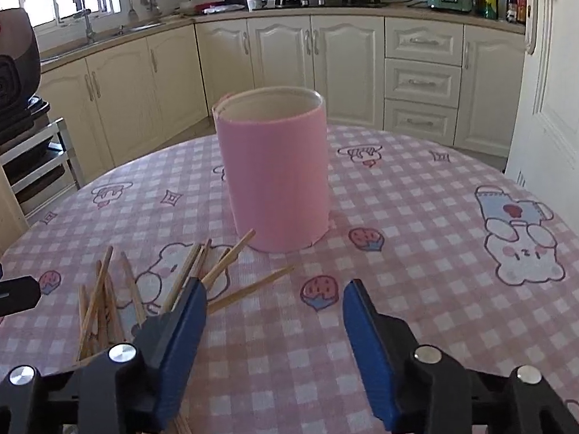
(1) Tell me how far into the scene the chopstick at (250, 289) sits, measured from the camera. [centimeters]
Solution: ~23.9 centimeters.
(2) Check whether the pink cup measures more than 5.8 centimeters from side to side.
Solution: Yes.
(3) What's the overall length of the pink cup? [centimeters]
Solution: ~13.1 centimeters.
